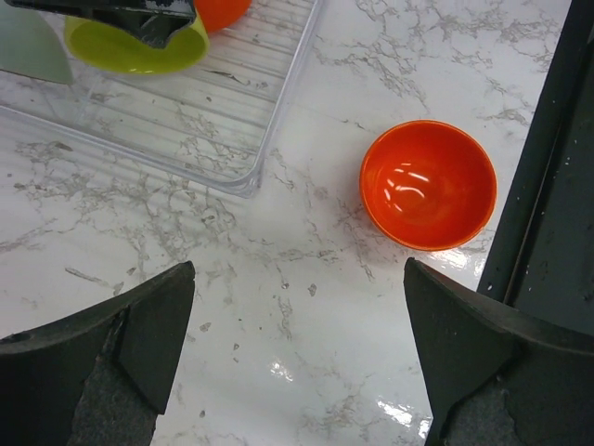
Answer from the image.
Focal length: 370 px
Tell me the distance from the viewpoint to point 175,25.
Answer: Point 175,25 sits about 260 mm away.
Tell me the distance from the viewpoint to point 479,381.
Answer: Point 479,381 sits about 86 mm away.
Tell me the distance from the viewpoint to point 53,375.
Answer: Point 53,375 sits about 66 mm away.
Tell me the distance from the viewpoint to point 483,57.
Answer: Point 483,57 sits about 382 mm away.
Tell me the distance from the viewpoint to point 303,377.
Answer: Point 303,377 sits about 323 mm away.
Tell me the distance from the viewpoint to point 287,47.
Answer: Point 287,47 sits about 390 mm away.
